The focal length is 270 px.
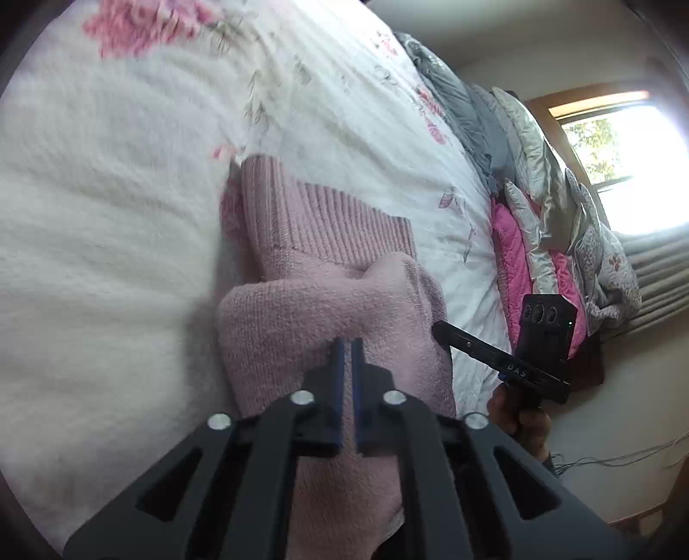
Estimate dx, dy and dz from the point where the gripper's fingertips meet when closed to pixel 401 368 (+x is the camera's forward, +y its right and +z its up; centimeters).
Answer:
(2.7, 3.5, -1.8)

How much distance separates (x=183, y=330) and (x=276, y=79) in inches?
7.70

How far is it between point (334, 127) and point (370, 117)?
103 millimetres

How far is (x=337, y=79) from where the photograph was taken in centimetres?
25.1

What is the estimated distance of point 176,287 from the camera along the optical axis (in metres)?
0.089

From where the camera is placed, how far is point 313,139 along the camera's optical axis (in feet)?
0.652

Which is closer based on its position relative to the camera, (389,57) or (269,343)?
(269,343)

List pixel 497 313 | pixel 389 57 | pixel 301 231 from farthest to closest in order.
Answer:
pixel 497 313, pixel 389 57, pixel 301 231

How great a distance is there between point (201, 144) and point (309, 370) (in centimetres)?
12.2

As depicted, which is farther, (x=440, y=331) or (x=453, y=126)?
(x=453, y=126)

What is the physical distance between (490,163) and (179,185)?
3.312ft

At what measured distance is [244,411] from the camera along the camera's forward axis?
0.098 m

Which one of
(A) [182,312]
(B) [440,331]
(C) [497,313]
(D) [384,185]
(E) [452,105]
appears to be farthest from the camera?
(E) [452,105]

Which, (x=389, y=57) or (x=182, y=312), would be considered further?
(x=389, y=57)

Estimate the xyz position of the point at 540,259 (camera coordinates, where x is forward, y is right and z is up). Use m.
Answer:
(0.736, 0.670, 0.087)

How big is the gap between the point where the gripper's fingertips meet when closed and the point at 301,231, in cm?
7.3

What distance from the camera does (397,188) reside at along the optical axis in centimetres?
31.5

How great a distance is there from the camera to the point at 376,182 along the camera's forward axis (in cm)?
27.4

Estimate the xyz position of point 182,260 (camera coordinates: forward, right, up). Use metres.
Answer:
(0.095, -0.068, 0.010)

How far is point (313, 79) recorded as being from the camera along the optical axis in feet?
0.681

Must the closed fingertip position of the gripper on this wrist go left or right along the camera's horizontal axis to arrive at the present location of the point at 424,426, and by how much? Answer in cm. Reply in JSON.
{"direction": "right", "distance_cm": 2.1}

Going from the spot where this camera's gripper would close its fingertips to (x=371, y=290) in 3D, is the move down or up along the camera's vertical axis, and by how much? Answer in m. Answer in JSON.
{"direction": "up", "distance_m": 0.031}

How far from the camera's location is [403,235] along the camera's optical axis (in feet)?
0.855

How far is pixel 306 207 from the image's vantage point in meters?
0.165

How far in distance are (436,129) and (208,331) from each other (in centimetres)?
59.2

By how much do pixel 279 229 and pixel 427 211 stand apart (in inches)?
11.65

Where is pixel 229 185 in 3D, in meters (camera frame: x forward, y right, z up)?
(0.125, -0.062, 0.052)
